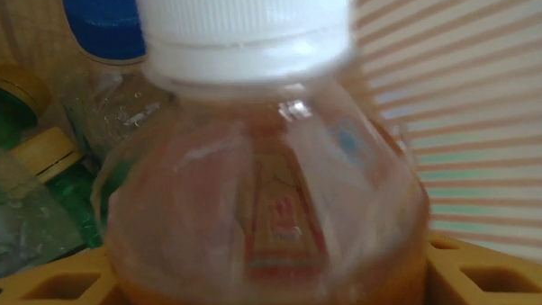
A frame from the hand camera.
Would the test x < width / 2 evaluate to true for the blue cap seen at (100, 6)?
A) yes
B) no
A
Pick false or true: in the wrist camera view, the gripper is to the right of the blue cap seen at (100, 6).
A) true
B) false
A
